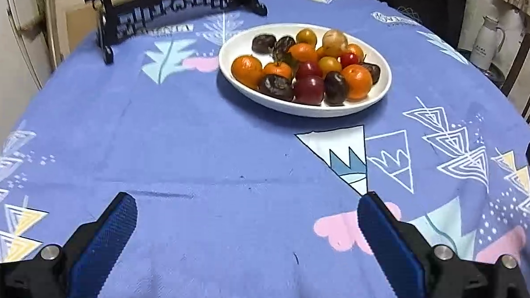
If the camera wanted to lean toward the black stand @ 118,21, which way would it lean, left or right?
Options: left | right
left
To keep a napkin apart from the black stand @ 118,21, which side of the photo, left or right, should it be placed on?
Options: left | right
right
